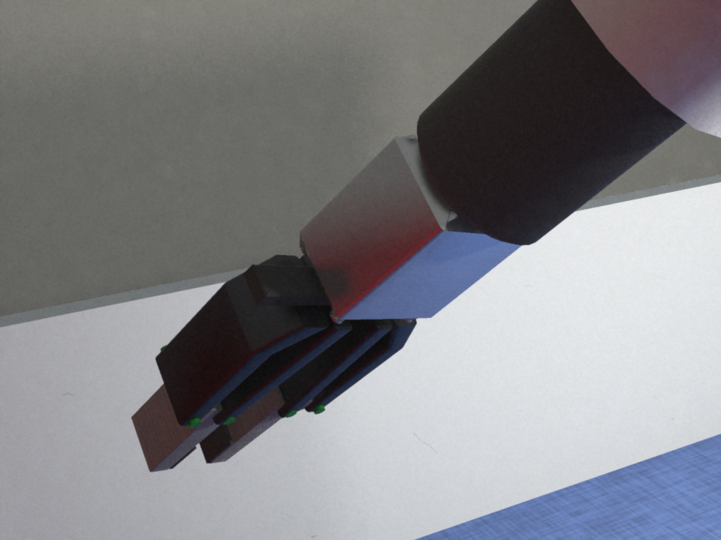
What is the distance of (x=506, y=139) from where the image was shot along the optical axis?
268 mm

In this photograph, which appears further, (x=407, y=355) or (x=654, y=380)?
(x=654, y=380)

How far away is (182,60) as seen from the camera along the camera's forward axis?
2.358 meters

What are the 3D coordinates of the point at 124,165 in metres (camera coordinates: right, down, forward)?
(-0.553, -0.245, 2.384)

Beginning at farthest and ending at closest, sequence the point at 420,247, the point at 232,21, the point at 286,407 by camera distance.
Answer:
the point at 232,21 → the point at 286,407 → the point at 420,247

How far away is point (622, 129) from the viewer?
0.850 feet

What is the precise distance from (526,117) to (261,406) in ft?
0.554

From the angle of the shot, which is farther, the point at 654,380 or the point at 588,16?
the point at 654,380

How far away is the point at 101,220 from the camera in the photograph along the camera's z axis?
7.886 feet

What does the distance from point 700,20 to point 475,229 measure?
0.294 feet

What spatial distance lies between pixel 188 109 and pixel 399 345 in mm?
2113

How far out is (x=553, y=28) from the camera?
0.847 feet

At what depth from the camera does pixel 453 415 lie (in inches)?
32.63

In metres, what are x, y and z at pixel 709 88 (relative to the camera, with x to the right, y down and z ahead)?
(0.082, -0.043, 0.240)

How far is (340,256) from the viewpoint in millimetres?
310

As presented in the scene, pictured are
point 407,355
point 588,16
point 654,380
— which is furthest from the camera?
point 654,380

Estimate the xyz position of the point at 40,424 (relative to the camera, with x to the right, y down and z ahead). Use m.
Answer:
(-0.209, 0.102, 0.667)

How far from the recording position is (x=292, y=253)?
8.488 ft

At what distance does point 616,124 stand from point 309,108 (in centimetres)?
226.9

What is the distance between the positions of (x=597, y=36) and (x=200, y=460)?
1.791ft

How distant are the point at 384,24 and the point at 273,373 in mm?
2244

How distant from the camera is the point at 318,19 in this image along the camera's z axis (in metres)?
2.434
